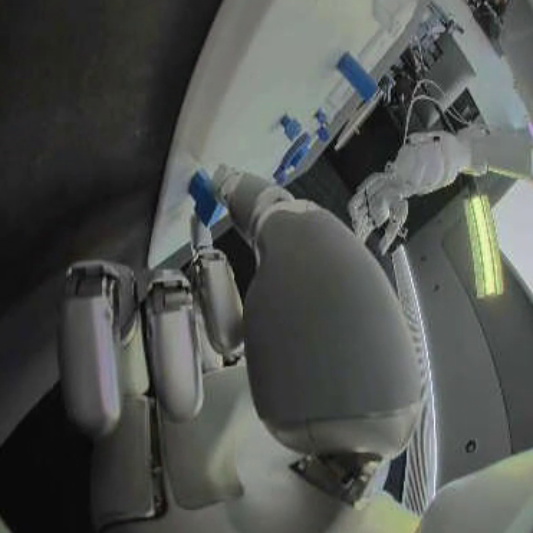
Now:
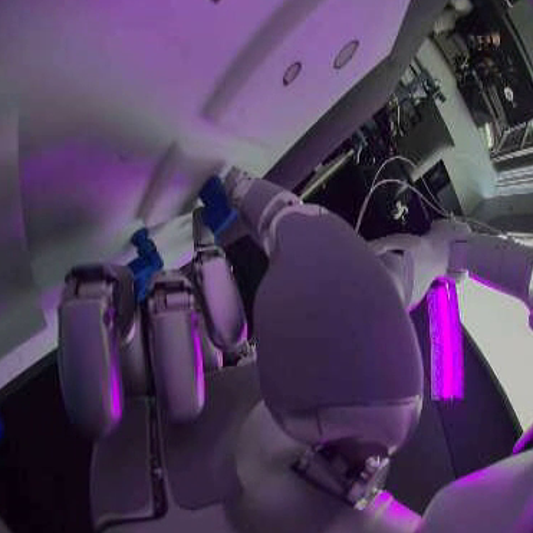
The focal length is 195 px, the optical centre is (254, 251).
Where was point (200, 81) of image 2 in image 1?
[361, 49]
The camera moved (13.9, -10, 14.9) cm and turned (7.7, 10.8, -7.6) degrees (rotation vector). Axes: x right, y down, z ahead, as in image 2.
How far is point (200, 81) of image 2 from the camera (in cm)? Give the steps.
In image 1: (361, 49)
Lens distortion: too large to triangulate
Estimated depth: about 6.5 cm
